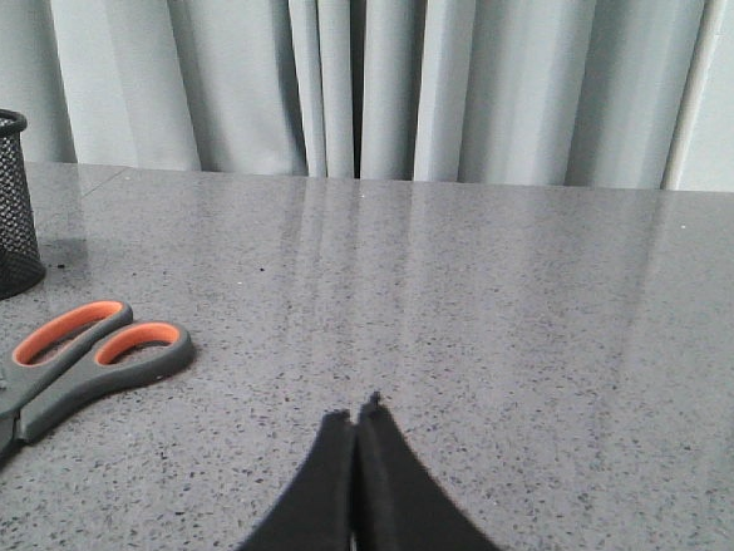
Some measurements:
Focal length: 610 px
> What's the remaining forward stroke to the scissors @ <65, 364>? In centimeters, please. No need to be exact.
15 centimeters.
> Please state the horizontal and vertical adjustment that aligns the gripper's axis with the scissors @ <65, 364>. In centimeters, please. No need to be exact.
Left: 13 centimeters, down: 6 centimeters.
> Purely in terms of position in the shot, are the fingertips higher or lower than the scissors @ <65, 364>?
Lower.
